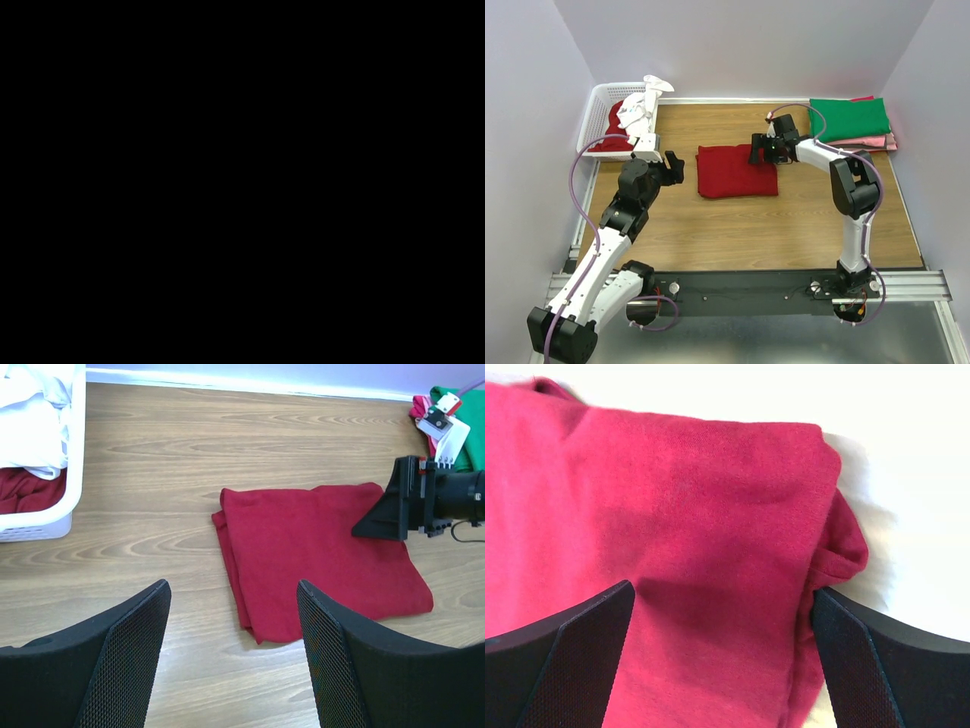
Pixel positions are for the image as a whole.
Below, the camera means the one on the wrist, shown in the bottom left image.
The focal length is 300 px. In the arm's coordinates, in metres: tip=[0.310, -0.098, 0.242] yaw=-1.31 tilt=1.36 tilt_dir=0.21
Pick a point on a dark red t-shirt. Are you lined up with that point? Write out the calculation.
Dark red t-shirt: at (318, 553)
Going straight down, the gripper lands at: (198, 653)
Offset right in the picture ≈ 0.159 m
Offset up in the picture ≈ 0.138 m
Picture right, in the arm's axes = (cos(yaw), sin(yaw)) = (cos(-1.31), sin(-1.31)) = (0.258, -0.966)
Picture up, in the arm's axes = (-sin(yaw), cos(yaw)) = (0.966, 0.258)
Move = offset right × picture right + offset up × picture up = 0.159 × (0.258, -0.966) + 0.138 × (0.966, 0.258) = (0.174, -0.118) m
Goal = tip + move = (0.310, -0.098) + (0.174, -0.118) = (0.484, -0.216) m
Length of the move = √(0.174² + (-0.118)²) = 0.210 m
Lined up (within 0.02 m)? 0.210 ≥ 0.02, so no
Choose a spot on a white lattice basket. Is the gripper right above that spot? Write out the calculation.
White lattice basket: at (69, 508)
Going straight down, the gripper lands at: (198, 653)
Offset right in the picture ≈ -0.137 m
Offset up in the picture ≈ 0.112 m
Picture right, in the arm's axes = (cos(yaw), sin(yaw)) = (cos(-1.31), sin(-1.31)) = (0.258, -0.966)
Picture up, in the arm's axes = (-sin(yaw), cos(yaw)) = (0.966, 0.258)
Move = offset right × picture right + offset up × picture up = -0.137 × (0.258, -0.966) + 0.112 × (0.966, 0.258) = (0.073, 0.161) m
Goal = tip + move = (0.310, -0.098) + (0.073, 0.161) = (0.383, 0.063) m
Length of the move = √(0.073² + 0.161²) = 0.177 m
Lined up (within 0.02 m)? 0.177 ≥ 0.02, so no
